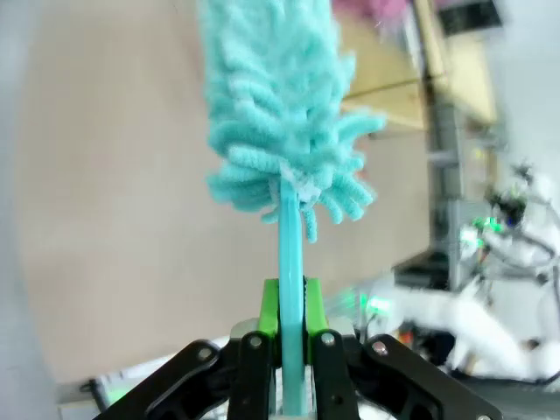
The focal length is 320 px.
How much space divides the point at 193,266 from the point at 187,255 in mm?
22

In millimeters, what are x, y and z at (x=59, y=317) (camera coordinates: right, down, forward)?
(-314, 128, 345)

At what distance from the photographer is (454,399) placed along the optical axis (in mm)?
72

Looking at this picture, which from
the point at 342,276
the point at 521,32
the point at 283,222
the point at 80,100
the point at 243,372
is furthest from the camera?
the point at 521,32

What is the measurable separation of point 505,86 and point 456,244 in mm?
2086

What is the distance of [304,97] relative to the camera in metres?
0.131

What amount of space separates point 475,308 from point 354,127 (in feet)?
3.130

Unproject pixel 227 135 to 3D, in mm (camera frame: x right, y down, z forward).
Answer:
(-26, -39, 133)

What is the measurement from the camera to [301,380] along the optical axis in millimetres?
110

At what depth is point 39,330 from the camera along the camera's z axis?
32.2 centimetres

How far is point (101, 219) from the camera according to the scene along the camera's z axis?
393mm

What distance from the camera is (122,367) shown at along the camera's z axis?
16.07 inches

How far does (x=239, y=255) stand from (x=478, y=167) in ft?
8.013

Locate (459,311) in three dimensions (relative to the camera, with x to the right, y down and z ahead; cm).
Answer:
(52.7, 26.6, 83.6)

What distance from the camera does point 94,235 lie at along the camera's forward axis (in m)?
0.386

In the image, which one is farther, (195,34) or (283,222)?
(195,34)

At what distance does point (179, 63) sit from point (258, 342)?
19.90 inches

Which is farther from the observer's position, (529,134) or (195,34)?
(529,134)

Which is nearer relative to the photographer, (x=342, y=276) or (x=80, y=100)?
(x=80, y=100)

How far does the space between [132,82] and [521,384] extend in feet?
3.976

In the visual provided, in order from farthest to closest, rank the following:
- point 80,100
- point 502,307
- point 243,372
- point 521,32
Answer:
point 502,307, point 521,32, point 80,100, point 243,372

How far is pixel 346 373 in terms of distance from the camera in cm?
8.8

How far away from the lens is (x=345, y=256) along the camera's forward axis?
0.789 meters
